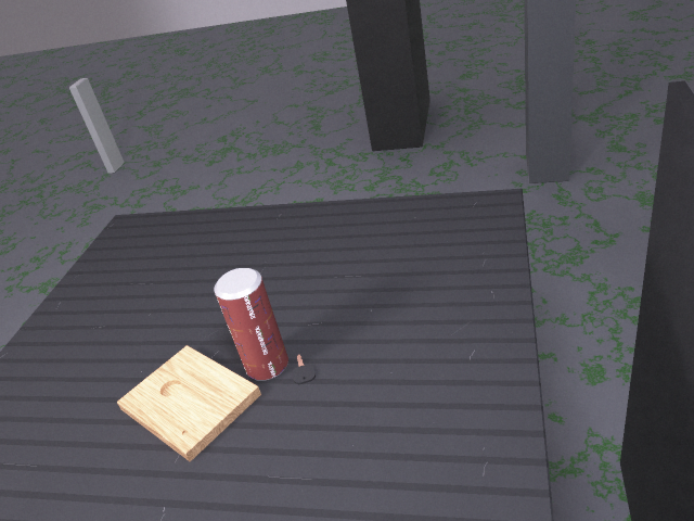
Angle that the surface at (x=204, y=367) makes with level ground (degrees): 0
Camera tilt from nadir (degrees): 55
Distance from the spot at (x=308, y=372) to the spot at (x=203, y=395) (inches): 4.8
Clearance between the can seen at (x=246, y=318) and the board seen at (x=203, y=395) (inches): 0.4
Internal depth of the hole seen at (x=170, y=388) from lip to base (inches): 0.3
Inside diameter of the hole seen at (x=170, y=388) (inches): 1.0
